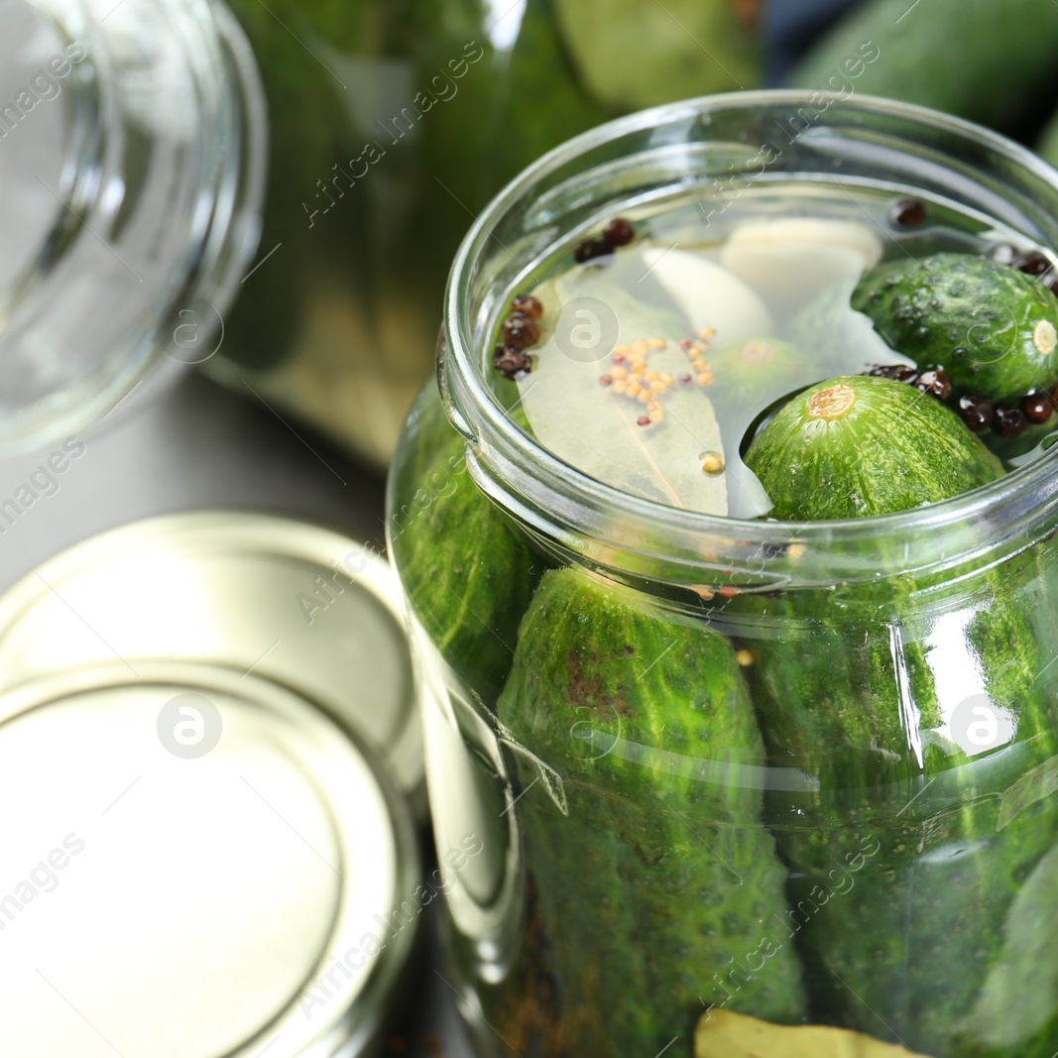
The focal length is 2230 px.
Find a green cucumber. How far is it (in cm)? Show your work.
Pixel: (457, 550)
Edge pixels: (422, 389), (492, 700)
Size in pixels = √((492 − 422)² + (700 − 389)²) = 319 px
Real size ≈ 3.9 cm
Depth = focal length × real size ÷ size in pixels = 2230 × 3.9 ÷ 319 = 27.3 cm
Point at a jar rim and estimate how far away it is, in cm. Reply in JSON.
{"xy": [927, 521], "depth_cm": 24.5}
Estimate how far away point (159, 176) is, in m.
0.390
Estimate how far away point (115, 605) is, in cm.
38.4
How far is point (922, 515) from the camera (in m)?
0.245
